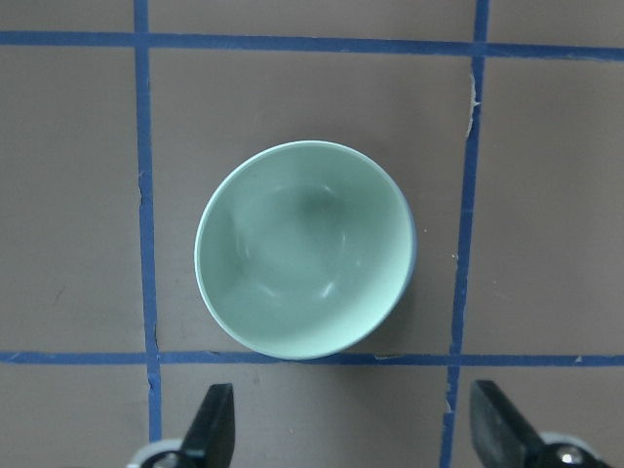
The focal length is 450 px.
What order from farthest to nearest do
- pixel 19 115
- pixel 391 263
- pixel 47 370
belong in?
pixel 47 370
pixel 19 115
pixel 391 263

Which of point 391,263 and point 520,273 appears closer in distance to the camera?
point 391,263

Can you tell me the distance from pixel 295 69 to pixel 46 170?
0.648 ft

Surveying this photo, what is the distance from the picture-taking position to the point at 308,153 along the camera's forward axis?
285 millimetres

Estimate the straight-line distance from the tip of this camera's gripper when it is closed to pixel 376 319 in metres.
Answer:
0.137

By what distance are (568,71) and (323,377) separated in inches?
11.71

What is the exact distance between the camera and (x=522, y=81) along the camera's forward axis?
1.086ft

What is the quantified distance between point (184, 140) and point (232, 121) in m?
0.038

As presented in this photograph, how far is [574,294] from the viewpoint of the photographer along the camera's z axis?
358 millimetres

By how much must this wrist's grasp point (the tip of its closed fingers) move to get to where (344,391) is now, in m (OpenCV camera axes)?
(0.012, 0.068, 0.205)

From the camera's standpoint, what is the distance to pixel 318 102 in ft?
1.081

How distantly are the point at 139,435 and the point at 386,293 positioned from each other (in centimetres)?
23.6

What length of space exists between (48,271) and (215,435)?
283 millimetres

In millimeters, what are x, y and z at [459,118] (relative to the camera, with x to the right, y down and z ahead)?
(107, -87, 334)

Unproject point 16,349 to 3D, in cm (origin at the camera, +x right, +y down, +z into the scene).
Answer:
(-23.4, 8.9, 35.3)

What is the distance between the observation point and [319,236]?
33.4 centimetres

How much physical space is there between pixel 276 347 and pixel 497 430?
17.6 centimetres

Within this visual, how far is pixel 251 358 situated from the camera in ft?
1.180

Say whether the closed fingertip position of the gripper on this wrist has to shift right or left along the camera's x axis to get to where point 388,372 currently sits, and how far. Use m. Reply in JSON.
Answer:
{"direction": "right", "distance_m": 0.047}

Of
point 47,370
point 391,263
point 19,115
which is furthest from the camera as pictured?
point 47,370

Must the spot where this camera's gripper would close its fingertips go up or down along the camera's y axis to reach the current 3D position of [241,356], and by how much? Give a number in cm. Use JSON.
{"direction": "down", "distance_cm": 3.8}

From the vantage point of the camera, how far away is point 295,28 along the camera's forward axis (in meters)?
0.321

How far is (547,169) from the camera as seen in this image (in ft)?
1.120

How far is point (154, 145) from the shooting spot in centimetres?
33.1

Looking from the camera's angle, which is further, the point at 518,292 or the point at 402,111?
the point at 518,292

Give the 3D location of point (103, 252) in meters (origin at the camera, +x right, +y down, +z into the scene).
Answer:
(-0.160, 0.012, 0.343)
